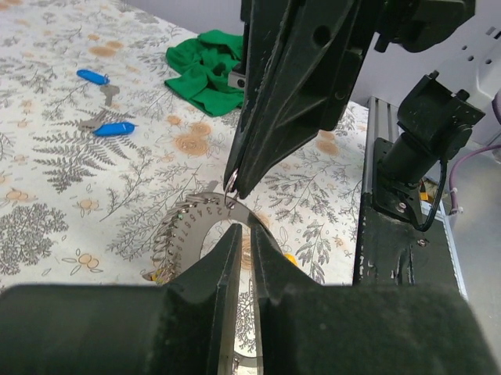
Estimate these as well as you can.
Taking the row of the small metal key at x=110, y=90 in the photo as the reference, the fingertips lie below it.
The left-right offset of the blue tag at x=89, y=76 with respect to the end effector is 9 inches to the left.
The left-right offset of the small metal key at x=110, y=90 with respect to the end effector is 8 inches to the left.
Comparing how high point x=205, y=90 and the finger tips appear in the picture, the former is higher.
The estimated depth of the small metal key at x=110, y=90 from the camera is 17 inches.
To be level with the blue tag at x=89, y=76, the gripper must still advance 13 inches.
